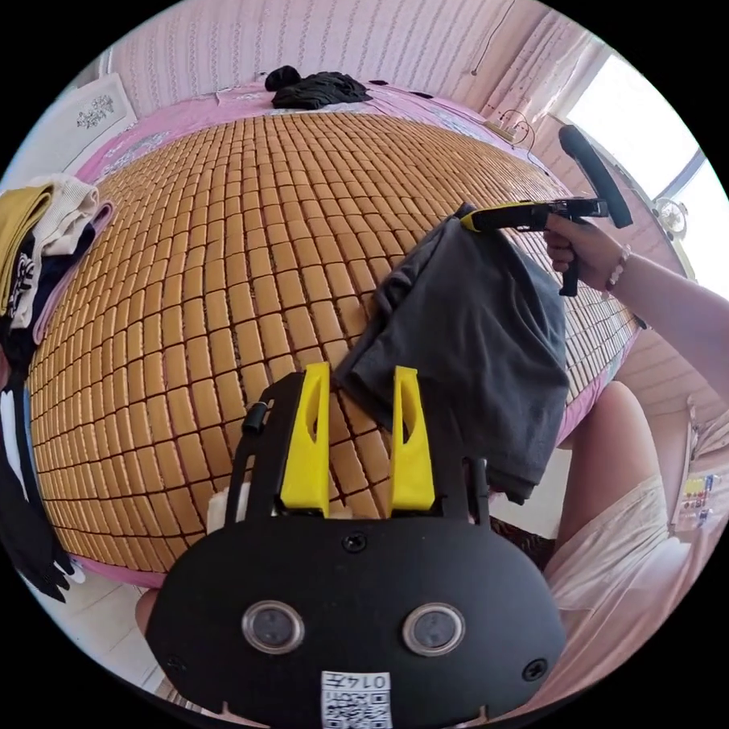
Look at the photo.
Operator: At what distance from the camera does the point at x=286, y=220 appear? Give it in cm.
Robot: Close to 21.8 centimeters.
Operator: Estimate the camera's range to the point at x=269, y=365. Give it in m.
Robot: I'd say 0.173 meters.
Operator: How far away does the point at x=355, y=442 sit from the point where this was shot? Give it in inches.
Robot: I'd say 6.6 inches.
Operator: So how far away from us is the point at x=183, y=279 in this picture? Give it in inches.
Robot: It's about 6.9 inches away.
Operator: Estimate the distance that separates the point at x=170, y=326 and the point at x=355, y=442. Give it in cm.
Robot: Roughly 19.7 centimeters in a straight line.
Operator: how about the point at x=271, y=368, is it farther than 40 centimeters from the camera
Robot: no
